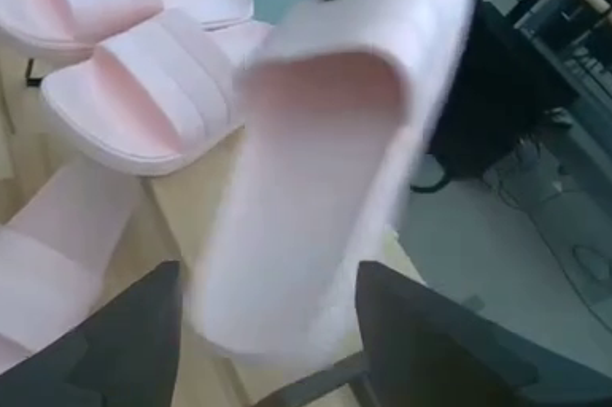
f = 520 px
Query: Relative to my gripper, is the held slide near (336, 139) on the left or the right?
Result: right
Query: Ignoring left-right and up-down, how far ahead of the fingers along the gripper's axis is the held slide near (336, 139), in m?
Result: 0.142
